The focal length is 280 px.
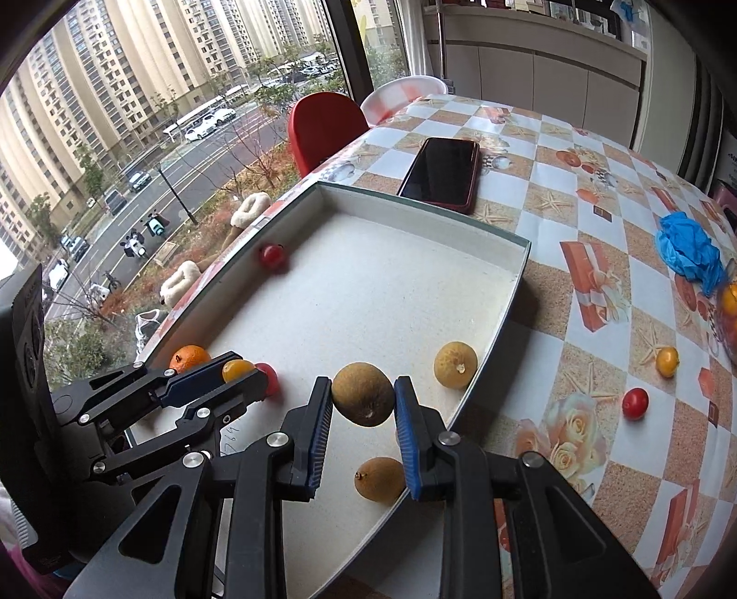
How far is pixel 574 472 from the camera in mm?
117

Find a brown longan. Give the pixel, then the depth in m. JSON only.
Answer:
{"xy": [363, 399], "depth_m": 0.106}

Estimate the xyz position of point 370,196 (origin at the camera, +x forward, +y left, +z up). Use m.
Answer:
(0.241, -0.008, 0.107)

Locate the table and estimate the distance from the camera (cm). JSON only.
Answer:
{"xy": [544, 194], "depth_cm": 24.7}

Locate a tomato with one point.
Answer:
(634, 403)

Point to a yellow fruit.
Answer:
[667,361]

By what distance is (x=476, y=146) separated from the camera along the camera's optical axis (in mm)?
303

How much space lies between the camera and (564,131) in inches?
13.03

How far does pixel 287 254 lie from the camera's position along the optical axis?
0.262 m

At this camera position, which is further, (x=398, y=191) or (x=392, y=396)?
(x=398, y=191)

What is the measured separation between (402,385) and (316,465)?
0.050m

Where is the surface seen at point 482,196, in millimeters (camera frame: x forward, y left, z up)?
(260, -127, 124)

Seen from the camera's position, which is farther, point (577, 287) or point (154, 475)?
point (577, 287)

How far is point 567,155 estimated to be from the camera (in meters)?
0.286

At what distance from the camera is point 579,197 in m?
0.235

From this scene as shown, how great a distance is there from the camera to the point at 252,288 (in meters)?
0.246

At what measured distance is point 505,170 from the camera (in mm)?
281

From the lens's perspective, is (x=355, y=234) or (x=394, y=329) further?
(x=355, y=234)

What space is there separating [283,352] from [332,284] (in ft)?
0.224

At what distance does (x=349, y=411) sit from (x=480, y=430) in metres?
0.092

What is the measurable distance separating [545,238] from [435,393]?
0.177 meters
